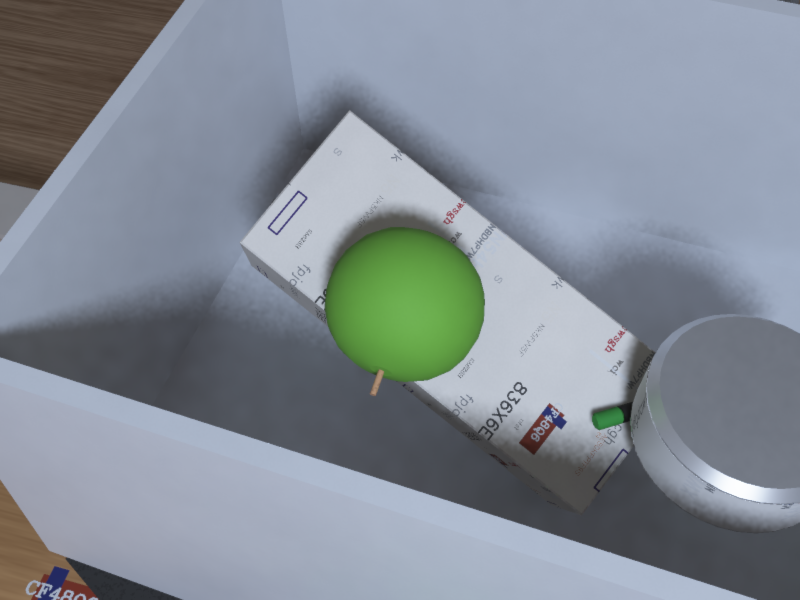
closest to lens, point 149,398 or the box at 526,330 = the box at 526,330
point 71,526 camera depth = 494 millimetres
point 275,548 distance from lens = 423 millimetres
point 265,473 z distance from camera = 371 millimetres
